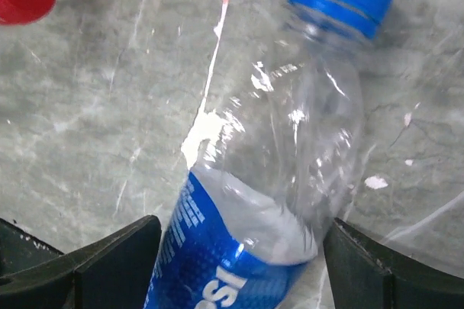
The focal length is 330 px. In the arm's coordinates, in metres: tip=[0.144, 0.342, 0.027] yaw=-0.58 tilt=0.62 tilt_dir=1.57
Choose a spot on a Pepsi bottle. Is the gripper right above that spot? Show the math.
Pepsi bottle: at (230, 290)
Where the gripper would land: (241, 223)
Gap right in the image ≈ 0.010 m (as if seen from straight overhead; perspective puts the point's pixel left of the landing spot)
Gap up in the image ≈ -0.009 m
Image right, in the arm's axes = (cos(yaw), sin(yaw)) = (cos(-0.58), sin(-0.58)) = (0.836, -0.548)
Image up, in the arm's axes = (-sin(yaw), cos(yaw)) = (0.548, 0.836)
Move = gap right × image right + gap up × image up = 0.010 × (0.836, -0.548) + (-0.009) × (0.548, 0.836) = (0.003, -0.013) m
New position = tip + move = (0.144, 0.342) + (0.003, -0.013) = (0.147, 0.329) m
Length of the move = √(0.003² + (-0.013)²) = 0.013 m
Lined up (within 0.02 m)? 0.013 < 0.02, so yes
